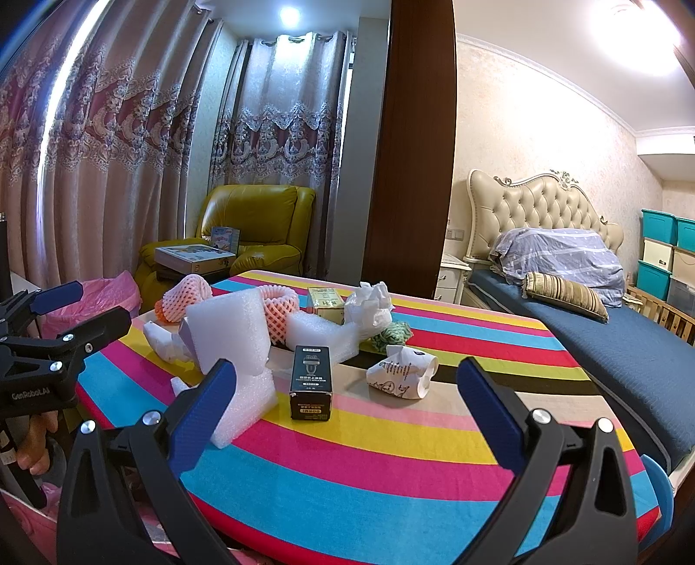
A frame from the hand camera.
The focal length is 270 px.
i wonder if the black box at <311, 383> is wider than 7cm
No
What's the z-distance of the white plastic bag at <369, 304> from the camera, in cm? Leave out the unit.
34.1
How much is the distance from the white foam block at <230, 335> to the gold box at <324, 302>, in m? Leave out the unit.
0.218
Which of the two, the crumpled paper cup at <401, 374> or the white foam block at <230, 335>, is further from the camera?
crumpled paper cup
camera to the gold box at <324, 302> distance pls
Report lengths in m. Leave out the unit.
0.413
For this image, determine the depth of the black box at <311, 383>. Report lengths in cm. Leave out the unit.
24.0
